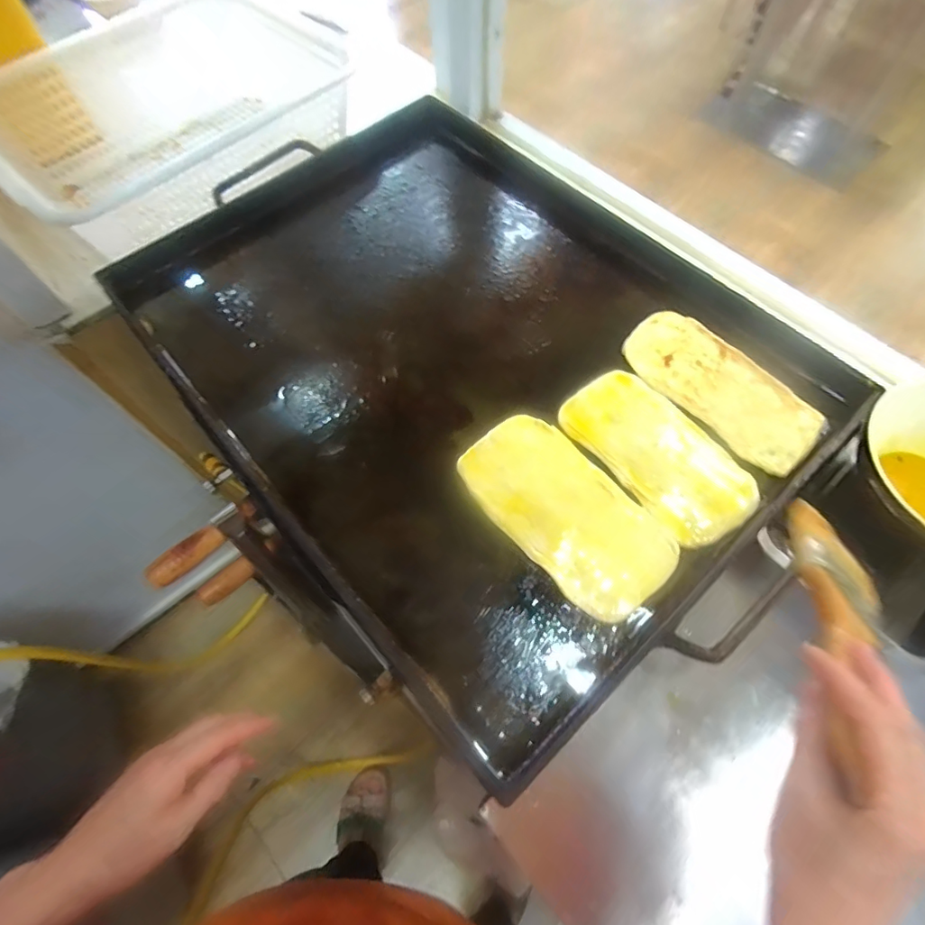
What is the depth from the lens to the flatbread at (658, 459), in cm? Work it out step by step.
Edge pixels: (586, 384), (735, 530)
Real span parallel to the image plane ≈ 19.6 cm
Span in pixels = √((735 - 586)² + (530 - 384)²) = 209 px
Focal length ≈ 510 px
Depth = focal length × real span / span in pixels = 510 × 19.6 / 209 = 47.8 cm
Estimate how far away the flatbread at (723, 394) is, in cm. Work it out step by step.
Edge pixels: (637, 325), (805, 456)
Real span parallel to the image plane ≈ 21.3 cm
Span in pixels = √((805 - 637)² + (456 - 325)²) = 213 px
Depth = focal length × real span / span in pixels = 510 × 21.3 / 213 = 51.0 cm
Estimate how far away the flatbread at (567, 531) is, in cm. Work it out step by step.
Edge pixels: (486, 434), (650, 597)
Real span parallel to the image plane ≈ 21.0 cm
Span in pixels = √((650 - 486)² + (597 - 434)²) = 231 px
Depth = focal length × real span / span in pixels = 510 × 21.0 / 231 = 46.4 cm
